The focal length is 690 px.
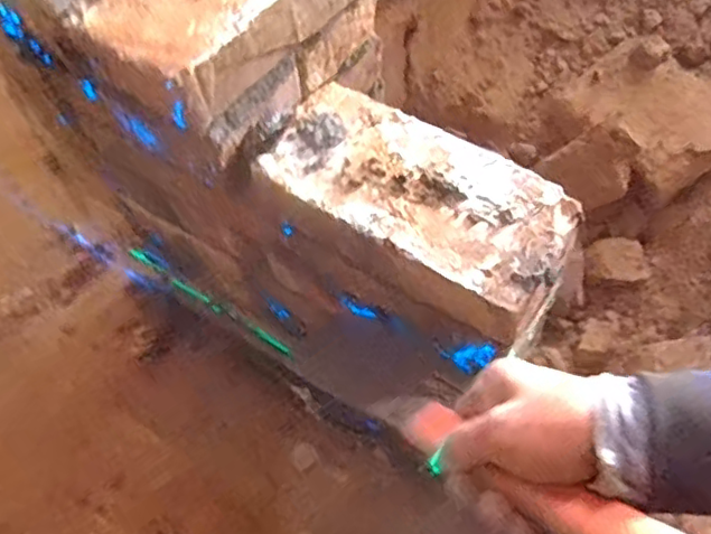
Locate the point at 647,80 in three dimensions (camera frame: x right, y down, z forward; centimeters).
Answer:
(43.9, -28.0, 97.3)

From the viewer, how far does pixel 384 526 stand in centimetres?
82.4

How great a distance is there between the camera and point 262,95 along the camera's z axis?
0.538 meters

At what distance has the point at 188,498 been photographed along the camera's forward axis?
87.5 cm

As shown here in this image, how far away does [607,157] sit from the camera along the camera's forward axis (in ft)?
3.004

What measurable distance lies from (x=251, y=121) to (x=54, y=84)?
7.70 inches

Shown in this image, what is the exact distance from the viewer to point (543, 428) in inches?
13.53

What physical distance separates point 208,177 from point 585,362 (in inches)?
22.91

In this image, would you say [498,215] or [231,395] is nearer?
[498,215]

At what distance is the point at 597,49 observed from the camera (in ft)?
3.444

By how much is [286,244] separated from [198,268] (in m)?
0.254

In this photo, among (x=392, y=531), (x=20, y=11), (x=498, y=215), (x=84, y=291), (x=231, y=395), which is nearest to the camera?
(x=498, y=215)

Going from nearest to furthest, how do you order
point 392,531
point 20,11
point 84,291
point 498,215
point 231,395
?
point 498,215 < point 20,11 < point 392,531 < point 231,395 < point 84,291

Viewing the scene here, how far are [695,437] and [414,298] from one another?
0.210m

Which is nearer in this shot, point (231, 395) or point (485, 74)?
point (231, 395)

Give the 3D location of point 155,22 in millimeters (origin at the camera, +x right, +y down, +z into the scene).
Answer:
(-142, -176, 494)

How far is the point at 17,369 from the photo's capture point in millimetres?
986

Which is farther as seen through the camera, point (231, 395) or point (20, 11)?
point (231, 395)

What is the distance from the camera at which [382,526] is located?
824 mm

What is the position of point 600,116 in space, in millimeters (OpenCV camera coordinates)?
(366, -224, 977)

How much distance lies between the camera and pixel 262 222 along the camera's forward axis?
0.569 meters

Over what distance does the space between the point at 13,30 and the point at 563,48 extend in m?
0.815

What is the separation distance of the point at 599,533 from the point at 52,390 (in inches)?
32.18
